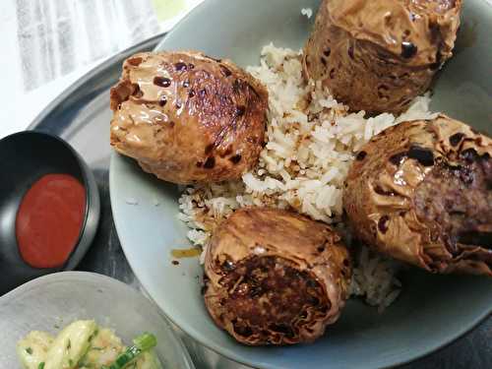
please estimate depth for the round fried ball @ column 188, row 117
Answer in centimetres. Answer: 26.7 cm
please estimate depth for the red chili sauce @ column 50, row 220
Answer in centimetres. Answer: 34.0 cm
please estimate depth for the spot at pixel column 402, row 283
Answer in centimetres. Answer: 27.9 cm
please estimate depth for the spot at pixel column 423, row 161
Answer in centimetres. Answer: 23.4 cm
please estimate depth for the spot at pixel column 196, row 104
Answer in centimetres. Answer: 26.9 cm
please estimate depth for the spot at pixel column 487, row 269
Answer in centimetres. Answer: 22.9 cm
